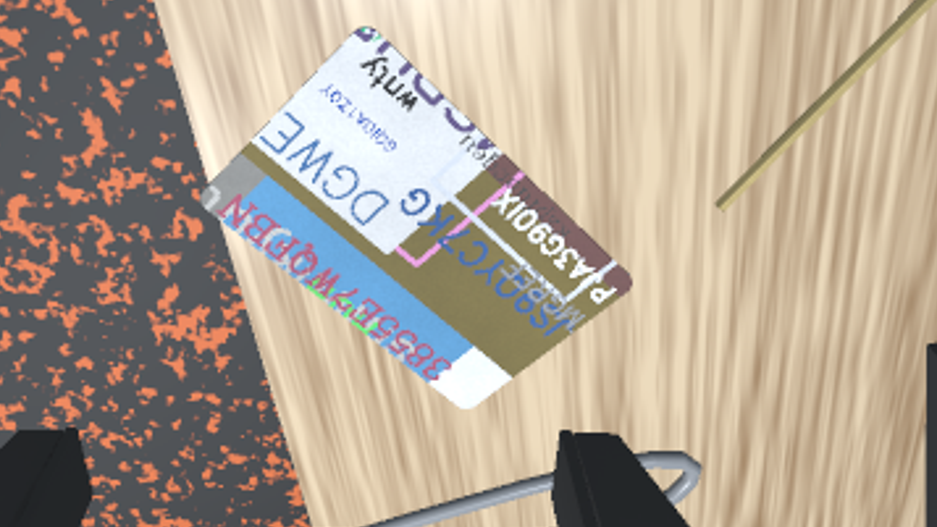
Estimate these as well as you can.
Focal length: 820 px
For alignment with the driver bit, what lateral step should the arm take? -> Right by 10.1 cm.
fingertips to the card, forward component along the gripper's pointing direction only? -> 7.8 cm.
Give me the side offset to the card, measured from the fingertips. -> Right by 1.4 cm.
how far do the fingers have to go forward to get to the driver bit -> 7.5 cm.
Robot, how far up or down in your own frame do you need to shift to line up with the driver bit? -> Up by 3.3 cm.
